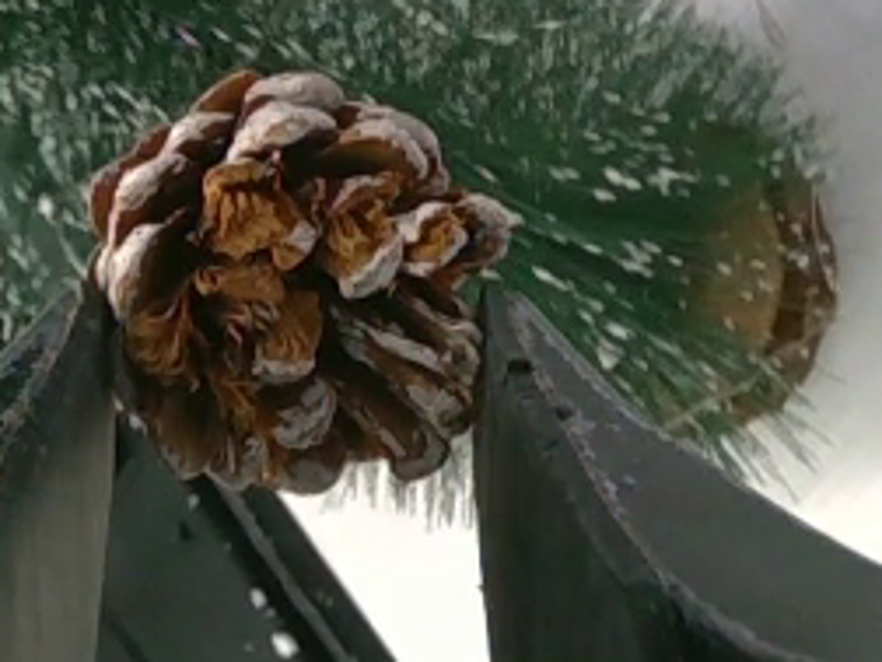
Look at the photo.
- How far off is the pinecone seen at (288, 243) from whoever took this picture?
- 13.1 centimetres from the camera.
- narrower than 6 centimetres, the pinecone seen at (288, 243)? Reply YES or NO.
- YES
